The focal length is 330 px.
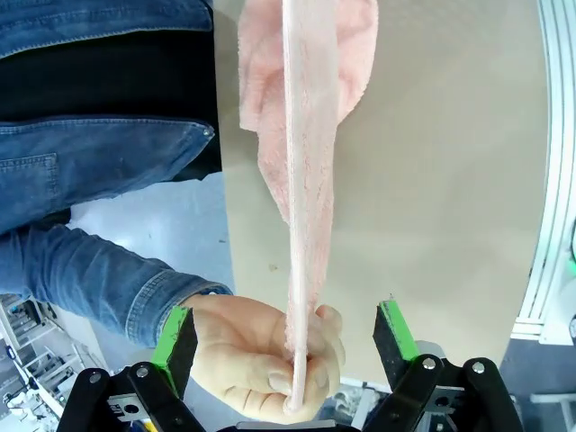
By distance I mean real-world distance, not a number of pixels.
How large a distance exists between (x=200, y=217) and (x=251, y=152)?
4.468 ft

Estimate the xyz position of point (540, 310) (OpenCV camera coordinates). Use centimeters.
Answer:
(58.9, 21.0, 57.7)

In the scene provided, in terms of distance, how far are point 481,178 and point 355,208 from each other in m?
0.222

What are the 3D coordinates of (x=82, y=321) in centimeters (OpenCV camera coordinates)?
(-244.4, 119.9, 322.1)

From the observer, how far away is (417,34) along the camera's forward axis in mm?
426

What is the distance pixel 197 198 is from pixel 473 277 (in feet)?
5.312

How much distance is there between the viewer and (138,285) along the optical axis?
11.44 inches

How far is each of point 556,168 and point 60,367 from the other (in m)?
5.753

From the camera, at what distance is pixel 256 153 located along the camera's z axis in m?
0.606

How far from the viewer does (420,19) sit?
1.361 feet

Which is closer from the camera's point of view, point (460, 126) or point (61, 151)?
point (61, 151)

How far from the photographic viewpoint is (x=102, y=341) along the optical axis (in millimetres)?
3121

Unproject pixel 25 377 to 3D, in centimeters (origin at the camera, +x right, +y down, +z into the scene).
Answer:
(-366.9, 219.1, 309.6)

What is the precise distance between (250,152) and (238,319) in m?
0.431

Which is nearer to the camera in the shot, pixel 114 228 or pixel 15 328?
pixel 114 228

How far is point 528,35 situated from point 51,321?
555.0cm

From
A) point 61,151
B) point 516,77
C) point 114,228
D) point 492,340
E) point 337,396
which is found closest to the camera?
point 61,151

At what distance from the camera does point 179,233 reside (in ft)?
6.586

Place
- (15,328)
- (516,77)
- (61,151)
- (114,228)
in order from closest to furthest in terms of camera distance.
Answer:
(61,151) < (516,77) < (114,228) < (15,328)

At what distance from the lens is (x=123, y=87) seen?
1.344 ft

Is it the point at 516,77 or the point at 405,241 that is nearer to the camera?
the point at 516,77

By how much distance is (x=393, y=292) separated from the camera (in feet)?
1.875

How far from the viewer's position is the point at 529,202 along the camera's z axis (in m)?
0.425
